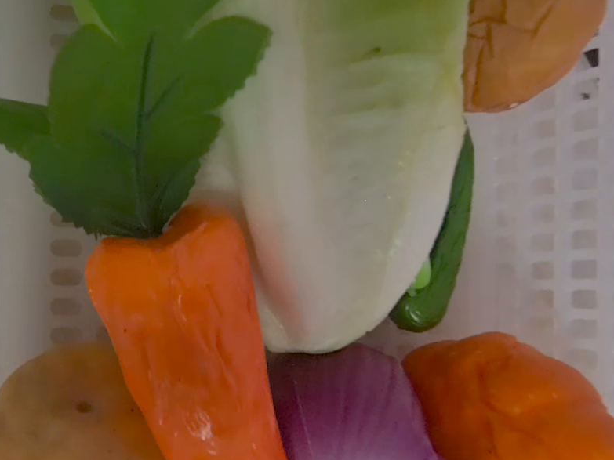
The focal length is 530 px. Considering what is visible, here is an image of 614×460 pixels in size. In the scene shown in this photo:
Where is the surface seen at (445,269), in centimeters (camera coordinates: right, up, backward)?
(4.9, -1.5, -21.8)

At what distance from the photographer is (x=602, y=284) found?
0.699ft

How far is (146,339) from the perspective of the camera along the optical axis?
106 mm

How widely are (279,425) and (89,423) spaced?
0.181 ft

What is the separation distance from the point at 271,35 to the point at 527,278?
6.15 inches

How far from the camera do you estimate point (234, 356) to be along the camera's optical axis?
0.112 m

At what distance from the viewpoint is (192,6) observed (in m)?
0.096

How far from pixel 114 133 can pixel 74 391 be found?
0.066 metres

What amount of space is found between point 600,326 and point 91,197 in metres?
0.188

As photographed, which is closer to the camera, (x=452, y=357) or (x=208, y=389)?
(x=208, y=389)

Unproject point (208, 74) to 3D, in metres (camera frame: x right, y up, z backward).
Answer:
(-0.020, 0.029, -0.106)

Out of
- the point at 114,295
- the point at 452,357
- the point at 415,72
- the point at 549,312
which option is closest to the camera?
the point at 114,295

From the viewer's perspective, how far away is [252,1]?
11.0 cm

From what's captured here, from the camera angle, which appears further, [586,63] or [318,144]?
[586,63]

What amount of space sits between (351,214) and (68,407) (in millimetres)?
84

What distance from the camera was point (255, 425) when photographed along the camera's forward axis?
0.118 meters

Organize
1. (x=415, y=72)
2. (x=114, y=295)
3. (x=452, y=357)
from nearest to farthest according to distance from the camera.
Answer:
(x=114, y=295)
(x=415, y=72)
(x=452, y=357)

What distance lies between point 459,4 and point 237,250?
0.239ft

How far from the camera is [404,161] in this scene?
0.137 m

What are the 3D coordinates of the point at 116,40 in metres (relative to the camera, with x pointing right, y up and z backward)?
(-0.033, 0.031, -0.089)

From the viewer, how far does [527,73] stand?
0.206 meters

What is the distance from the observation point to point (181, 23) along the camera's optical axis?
0.316ft

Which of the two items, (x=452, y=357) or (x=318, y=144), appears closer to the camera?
(x=318, y=144)
